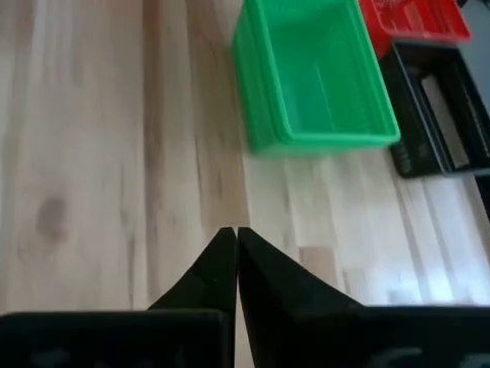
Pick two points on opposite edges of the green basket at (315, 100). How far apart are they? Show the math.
Physical size ~ 12.1 cm
Edge pixels: (239, 81), (378, 67)
Apparent size = sqrt((378 - 239)**2 + (81 - 67)**2) = 140 px
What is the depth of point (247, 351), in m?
0.246
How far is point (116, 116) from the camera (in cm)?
26.6
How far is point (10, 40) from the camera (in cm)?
25.4
